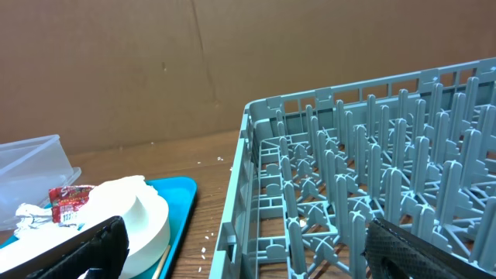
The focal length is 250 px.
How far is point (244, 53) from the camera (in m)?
0.56
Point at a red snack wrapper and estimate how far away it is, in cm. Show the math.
Location: (70, 197)
Edge pixels: (71, 186), (72, 219)
Size in pixels = sqrt((72 - 71)**2 + (219 - 186)**2) = 33 px
Physical size ~ 5.6 cm
Depth = focal length * physical size / size in pixels = 250 * 5.6 / 33 = 42.4 cm
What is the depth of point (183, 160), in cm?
56.7
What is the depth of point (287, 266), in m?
0.26
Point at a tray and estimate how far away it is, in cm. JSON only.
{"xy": [176, 188], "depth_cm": 45.8}
